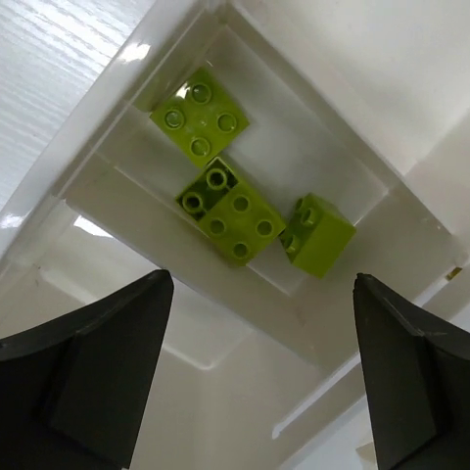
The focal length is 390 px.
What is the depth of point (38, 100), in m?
0.175
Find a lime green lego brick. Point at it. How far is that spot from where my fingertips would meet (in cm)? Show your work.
Where the fingertips would meet: pixel (257, 281), depth ≈ 14.9 cm
Lime green lego brick: pixel (200, 117), depth ≈ 16.8 cm
Ahead = object depth - fingertip depth = 16.8 - 14.9 = 1.9 cm
Right of the fingertips ≈ -2.6 cm
Down from the fingertips ≈ -6.9 cm
Straight-line distance = √(ahead² + right² + down²) = √(1.9² + (-2.6)² + (-6.9)²) = 7.6 cm
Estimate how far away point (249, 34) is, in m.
0.164
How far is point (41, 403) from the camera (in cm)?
7.0
